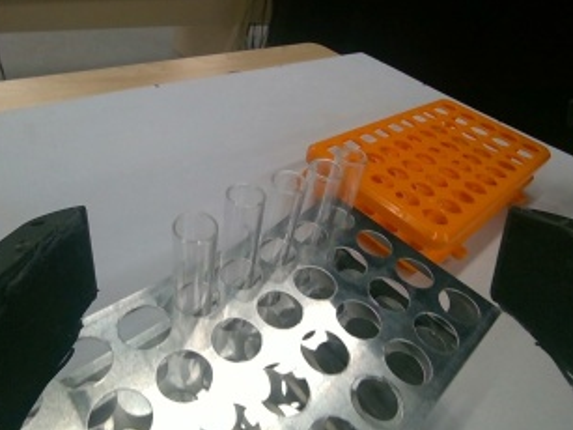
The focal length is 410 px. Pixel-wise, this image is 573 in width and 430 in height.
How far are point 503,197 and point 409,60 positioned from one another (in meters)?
1.096

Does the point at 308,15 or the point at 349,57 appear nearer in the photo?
the point at 349,57

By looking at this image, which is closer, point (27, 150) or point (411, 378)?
point (411, 378)

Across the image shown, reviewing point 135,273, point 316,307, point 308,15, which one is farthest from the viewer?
point 308,15

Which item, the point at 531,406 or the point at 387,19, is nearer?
the point at 531,406

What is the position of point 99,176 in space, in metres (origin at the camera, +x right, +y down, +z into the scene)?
(-0.148, -0.030, 0.308)

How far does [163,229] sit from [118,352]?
0.518 feet

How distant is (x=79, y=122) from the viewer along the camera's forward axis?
36.0 centimetres

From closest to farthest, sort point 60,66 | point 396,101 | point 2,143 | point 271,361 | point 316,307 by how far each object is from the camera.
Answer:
point 271,361, point 316,307, point 2,143, point 396,101, point 60,66

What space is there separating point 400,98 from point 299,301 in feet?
1.575

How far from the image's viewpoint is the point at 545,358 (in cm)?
28.0

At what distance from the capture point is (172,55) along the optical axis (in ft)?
7.026

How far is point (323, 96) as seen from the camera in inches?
20.79

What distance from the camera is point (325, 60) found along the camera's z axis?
63.7cm

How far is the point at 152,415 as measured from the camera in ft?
0.393

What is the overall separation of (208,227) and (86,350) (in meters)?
0.058

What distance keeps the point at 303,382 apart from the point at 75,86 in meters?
0.441

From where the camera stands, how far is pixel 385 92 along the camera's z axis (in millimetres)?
584

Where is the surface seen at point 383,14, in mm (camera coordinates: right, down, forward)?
(310, -648, 1331)

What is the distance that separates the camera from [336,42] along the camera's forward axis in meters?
1.489

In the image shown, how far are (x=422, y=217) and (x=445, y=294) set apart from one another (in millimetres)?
91

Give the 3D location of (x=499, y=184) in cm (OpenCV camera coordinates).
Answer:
(17.1, -2.5, 34.2)

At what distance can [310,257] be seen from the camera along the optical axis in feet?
0.624
